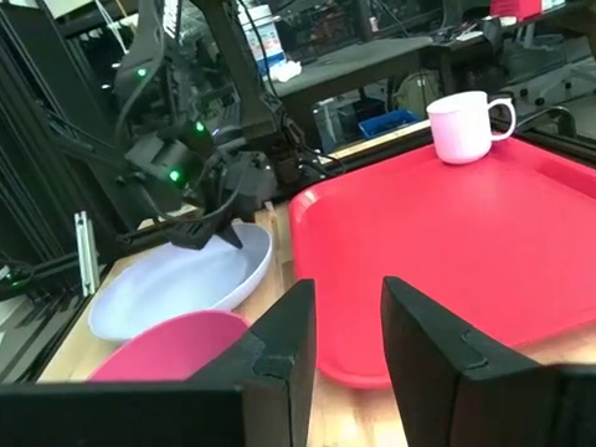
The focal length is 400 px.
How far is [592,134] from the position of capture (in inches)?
92.94

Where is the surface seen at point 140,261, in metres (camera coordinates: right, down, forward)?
(-0.246, 0.059, 0.639)

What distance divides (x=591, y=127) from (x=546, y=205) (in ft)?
8.496

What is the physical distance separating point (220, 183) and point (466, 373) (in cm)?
49.0

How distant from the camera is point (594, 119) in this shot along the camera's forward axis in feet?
8.286

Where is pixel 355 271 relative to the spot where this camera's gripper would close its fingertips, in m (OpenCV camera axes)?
(0.053, 0.036, 0.354)

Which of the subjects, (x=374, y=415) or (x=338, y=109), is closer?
(x=374, y=415)

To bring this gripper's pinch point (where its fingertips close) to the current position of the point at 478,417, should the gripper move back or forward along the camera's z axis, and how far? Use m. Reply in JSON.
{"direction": "back", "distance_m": 0.055}

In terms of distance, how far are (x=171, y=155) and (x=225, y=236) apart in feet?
0.532

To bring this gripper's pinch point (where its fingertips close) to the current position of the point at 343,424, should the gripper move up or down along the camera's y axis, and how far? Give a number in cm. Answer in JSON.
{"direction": "down", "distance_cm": 13.2}

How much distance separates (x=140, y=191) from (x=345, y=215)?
0.935 feet

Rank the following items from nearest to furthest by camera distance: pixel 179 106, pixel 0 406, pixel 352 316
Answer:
1. pixel 0 406
2. pixel 352 316
3. pixel 179 106

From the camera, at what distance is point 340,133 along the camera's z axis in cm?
347.0

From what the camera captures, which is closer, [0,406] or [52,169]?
[0,406]

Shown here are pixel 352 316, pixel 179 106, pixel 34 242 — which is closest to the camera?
pixel 352 316

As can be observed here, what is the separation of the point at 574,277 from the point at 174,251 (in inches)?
21.62

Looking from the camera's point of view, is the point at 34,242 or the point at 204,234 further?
the point at 34,242

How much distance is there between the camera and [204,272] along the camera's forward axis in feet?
1.949

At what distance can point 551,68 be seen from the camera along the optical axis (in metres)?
3.047

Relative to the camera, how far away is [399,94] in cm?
331.9

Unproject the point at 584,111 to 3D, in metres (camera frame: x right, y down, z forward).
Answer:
(1.955, -0.769, 2.683)

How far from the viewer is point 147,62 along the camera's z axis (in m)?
0.443

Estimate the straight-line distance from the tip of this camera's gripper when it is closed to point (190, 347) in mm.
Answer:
288

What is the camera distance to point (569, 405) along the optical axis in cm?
3.7

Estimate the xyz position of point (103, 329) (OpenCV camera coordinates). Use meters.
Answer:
(-0.251, 0.137, 0.525)

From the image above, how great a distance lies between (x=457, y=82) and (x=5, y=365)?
3111 millimetres

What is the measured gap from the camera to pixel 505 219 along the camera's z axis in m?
0.452
